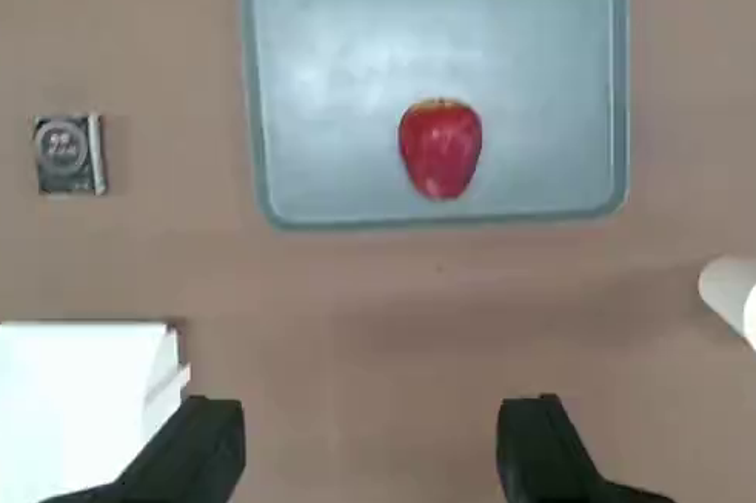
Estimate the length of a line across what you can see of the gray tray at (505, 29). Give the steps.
Actual span: about 35.4 cm
Opposite edges: (249, 94), (627, 79)
Span in the image = sqrt((627 - 249)^2 + (94 - 79)^2) = 378 px
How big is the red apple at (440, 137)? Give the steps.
Actual span: about 8.6 cm
Opposite edges: (440, 99), (440, 199)
Span in the image = 199 - 99 = 100 px
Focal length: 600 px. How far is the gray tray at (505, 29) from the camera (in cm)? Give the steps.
Distance = focal length * actual span / span in the image = 600 * 35.4 / 378 = 56.2 cm
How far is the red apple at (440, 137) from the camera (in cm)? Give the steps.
Distance = focal length * actual span / span in the image = 600 * 8.6 / 100 = 51.6 cm
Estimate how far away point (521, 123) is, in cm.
56.0
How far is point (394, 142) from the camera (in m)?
0.563
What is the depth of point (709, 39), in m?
0.548
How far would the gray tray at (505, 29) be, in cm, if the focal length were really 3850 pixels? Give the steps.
Distance = focal length * actual span / span in the image = 3850 * 35.4 / 378 = 360.6 cm
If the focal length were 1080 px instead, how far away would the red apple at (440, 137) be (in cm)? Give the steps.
Distance = focal length * actual span / span in the image = 1080 * 8.6 / 100 = 92.9 cm
